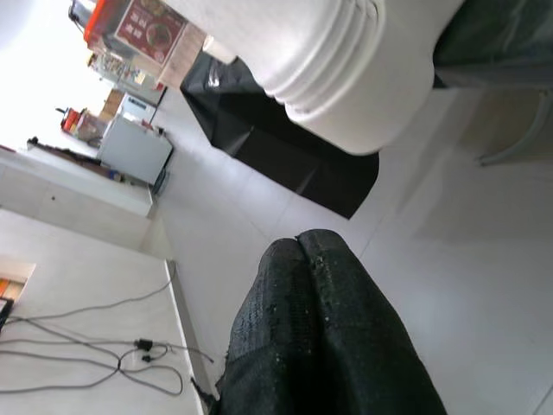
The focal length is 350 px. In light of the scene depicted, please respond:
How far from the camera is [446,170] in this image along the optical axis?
89.6 centimetres

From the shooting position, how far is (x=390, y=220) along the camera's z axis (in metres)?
0.978

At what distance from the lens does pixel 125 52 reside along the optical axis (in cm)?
115.7

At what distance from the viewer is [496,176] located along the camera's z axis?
81.6 cm

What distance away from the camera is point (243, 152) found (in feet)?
2.415

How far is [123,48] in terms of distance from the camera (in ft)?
3.741

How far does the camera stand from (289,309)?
6.4 cm

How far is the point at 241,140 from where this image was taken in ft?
2.323

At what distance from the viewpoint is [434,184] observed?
2.980 ft
